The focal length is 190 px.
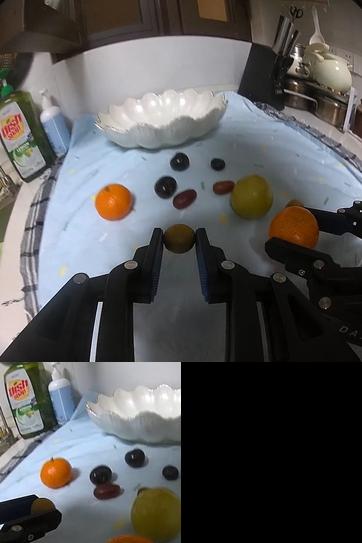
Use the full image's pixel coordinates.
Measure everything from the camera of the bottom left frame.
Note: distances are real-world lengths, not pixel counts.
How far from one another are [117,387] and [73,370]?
0.456 ft

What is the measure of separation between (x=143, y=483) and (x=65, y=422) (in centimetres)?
36.3

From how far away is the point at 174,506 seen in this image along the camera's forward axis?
13.9 cm

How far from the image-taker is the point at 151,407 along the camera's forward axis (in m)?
0.471

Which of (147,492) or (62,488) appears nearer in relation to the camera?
(147,492)

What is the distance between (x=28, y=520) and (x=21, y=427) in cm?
44.8

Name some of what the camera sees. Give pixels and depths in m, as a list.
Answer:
- blue pump bottle (61, 395): 0.507 m
- white scalloped bowl (159, 426): 0.264 m
- green dish soap bottle (28, 397): 0.487 m
- red grape (106, 490): 0.218 m
- yellow-green fruit (157, 514): 0.138 m
- mandarin (56, 472): 0.259 m

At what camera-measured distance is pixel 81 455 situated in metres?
0.336

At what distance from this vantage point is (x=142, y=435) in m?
0.292

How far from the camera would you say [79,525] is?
0.631 ft

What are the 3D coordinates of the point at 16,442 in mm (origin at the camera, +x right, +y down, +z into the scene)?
(-227, -39, 559)

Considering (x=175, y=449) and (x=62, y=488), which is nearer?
(x=62, y=488)

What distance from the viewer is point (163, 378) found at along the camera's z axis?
481 mm

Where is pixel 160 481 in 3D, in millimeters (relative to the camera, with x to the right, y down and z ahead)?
(86, 35, 224)

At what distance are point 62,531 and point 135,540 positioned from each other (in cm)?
11.2

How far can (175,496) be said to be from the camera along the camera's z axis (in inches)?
5.73

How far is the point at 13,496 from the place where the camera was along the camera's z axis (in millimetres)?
274

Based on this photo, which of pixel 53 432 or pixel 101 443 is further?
pixel 53 432
